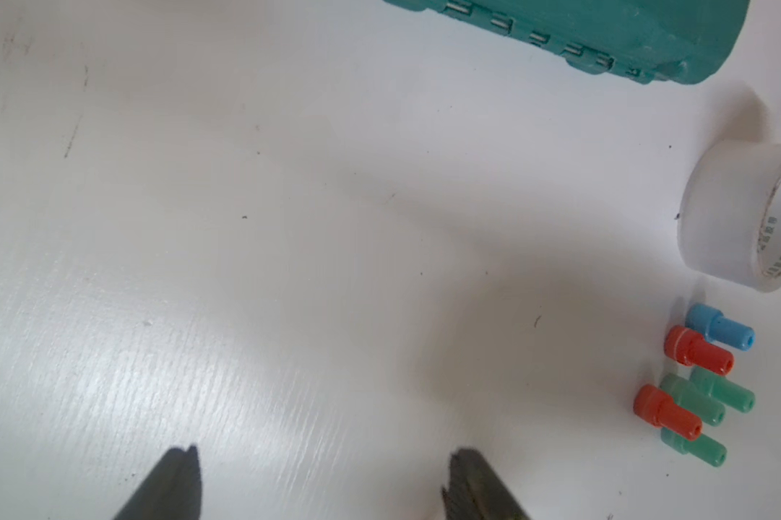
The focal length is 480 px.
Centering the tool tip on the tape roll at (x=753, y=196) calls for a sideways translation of 0.285 metres right.
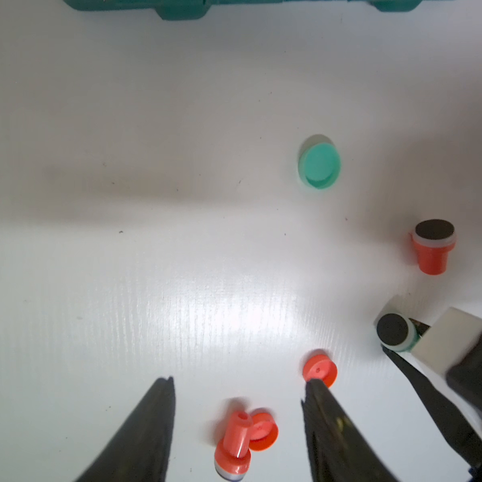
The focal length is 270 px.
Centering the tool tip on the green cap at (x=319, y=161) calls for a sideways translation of 0.051 metres right.
